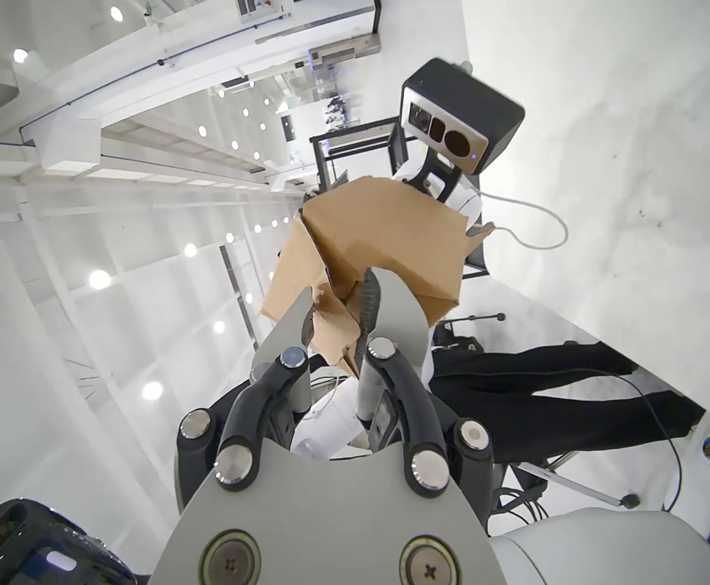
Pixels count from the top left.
Tell me which of the surface at (94, 86) and the surface at (577, 57) is more distant from the lens. Answer in a sentence. The surface at (94, 86) is further away.
Give me the range from the camera to the surface at (548, 473). Tell me briefly. Approximately 837 millimetres.
Can you tell how far the surface at (585, 302) is from the camera? Tell me briefly. Roughly 326 millimetres.
closer one? the surface at (252, 408) / the surface at (512, 237)
Answer in a sentence. Pretty sure it's the surface at (252, 408).
How long would a straight line from the surface at (548, 473) to the surface at (94, 86) be? Answer in a sentence. They're about 5038 millimetres apart.
Depth reading at the surface at (385, 462)? Tell me briefly. Somewhere near 61 millimetres.
